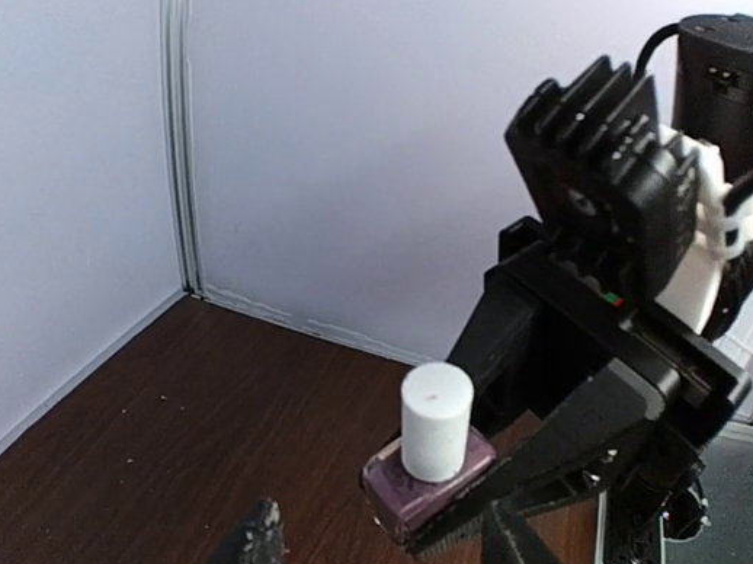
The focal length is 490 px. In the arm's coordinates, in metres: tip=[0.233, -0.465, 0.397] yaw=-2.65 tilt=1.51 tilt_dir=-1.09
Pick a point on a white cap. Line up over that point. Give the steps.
White cap: pixel (438, 393)
Where the gripper would land: below the image
Gap right in the image ≈ 0.011 m
Gap up in the image ≈ 0.023 m
Image right, in the arm's axes = (cos(yaw), sin(yaw)) = (cos(-2.65), sin(-2.65)) = (-0.882, -0.472)
Image up, in the arm's axes = (-sin(yaw), cos(yaw)) = (0.472, -0.882)
Move = gap right × image right + gap up × image up = 0.011 × (-0.882, -0.472) + 0.023 × (0.472, -0.882) = (0.001, -0.025) m
Target = tip + move = (0.233, -0.465) + (0.001, -0.025) = (0.234, -0.490) m
Distance to move = √(0.001² + (-0.025)²) = 0.025 m
Lined up before the move (within 0.02 m)? 0.025 ≥ 0.02, so no
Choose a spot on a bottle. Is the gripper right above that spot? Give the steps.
Bottle: pixel (438, 458)
Where the gripper would land: below the image
Gap right in the image ≈ 0.013 m
Gap up in the image ≈ 0.020 m
Image right, in the arm's axes = (cos(yaw), sin(yaw)) = (cos(-2.65), sin(-2.65)) = (-0.882, -0.472)
Image up, in the arm's axes = (-sin(yaw), cos(yaw)) = (0.472, -0.882)
Move = gap right × image right + gap up × image up = 0.013 × (-0.882, -0.472) + 0.020 × (0.472, -0.882) = (-0.002, -0.024) m
Target = tip + move = (0.233, -0.465) + (-0.002, -0.024) = (0.231, -0.489) m
Distance to move = √((-0.002)² + (-0.024)²) = 0.024 m
Lined up (within 0.02 m)? 0.024 ≥ 0.02, so no
